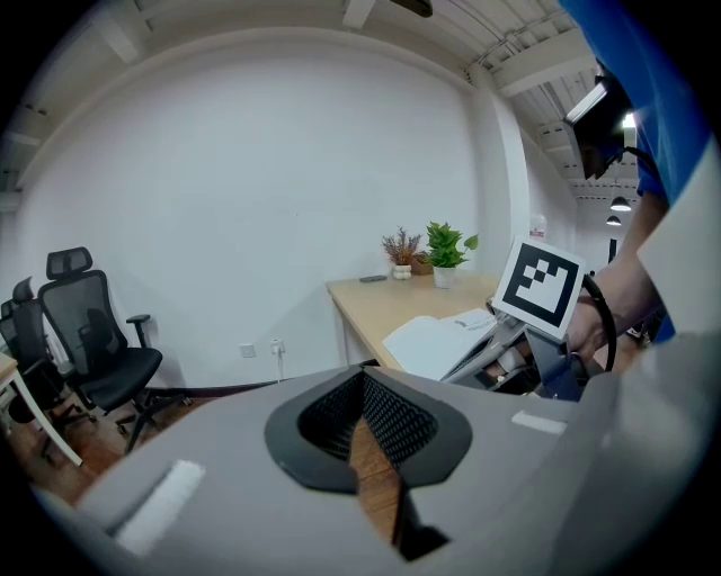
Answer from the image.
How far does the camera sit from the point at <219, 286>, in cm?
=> 78.8
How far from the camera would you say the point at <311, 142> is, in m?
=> 0.781
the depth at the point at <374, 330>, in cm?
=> 42.5
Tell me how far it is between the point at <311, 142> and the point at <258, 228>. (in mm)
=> 582
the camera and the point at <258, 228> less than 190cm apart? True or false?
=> true
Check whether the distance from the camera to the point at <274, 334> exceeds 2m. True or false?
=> false
